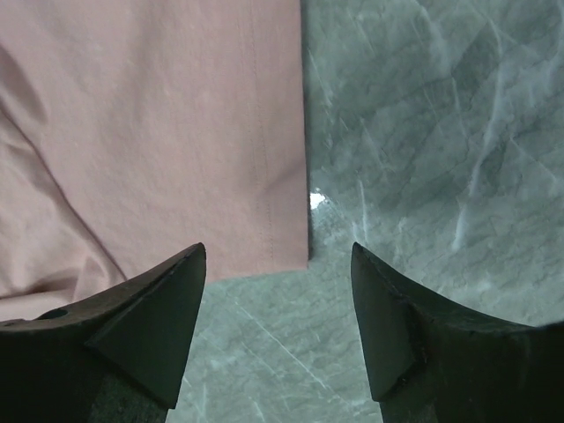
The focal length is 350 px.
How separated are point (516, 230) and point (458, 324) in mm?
116

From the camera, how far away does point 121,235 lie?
0.207m

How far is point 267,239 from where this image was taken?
0.610 ft

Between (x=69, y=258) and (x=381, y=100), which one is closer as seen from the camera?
(x=381, y=100)

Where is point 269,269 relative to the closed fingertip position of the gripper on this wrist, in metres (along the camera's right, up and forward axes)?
(-0.006, -0.015, 0.046)

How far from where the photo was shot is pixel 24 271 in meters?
0.242

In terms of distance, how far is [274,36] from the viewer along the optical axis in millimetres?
139

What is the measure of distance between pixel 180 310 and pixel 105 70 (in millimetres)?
120

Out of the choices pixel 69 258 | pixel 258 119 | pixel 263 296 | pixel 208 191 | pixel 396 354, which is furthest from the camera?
pixel 69 258

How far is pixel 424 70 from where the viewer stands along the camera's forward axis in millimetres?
134

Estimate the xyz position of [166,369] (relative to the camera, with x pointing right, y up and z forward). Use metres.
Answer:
(-0.036, -0.048, 0.103)

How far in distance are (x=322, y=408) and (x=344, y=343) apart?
6.9cm

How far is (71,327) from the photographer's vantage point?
6.1 cm

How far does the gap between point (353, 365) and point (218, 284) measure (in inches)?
3.88

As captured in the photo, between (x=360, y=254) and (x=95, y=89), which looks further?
(x=95, y=89)

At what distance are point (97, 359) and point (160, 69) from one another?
0.130 meters

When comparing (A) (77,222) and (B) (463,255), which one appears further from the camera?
(A) (77,222)

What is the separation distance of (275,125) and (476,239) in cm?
10.8

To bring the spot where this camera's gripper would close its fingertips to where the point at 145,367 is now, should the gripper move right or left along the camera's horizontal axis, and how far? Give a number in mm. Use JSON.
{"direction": "left", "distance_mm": 31}

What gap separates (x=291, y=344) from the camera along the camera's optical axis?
22.0 centimetres

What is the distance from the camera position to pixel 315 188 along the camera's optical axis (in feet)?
0.547

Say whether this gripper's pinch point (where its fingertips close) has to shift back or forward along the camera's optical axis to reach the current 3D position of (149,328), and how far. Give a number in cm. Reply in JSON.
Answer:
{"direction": "back", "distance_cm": 5.9}

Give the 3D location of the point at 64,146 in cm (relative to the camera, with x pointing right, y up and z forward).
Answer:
(-12.1, 3.4, 18.6)

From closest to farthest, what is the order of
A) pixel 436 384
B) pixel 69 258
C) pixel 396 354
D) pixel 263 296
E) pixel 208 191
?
pixel 436 384
pixel 396 354
pixel 208 191
pixel 263 296
pixel 69 258

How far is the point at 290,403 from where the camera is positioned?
0.813ft

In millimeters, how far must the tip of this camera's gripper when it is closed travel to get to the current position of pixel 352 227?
45

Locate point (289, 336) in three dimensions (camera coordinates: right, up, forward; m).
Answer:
(0.000, -0.079, 0.217)
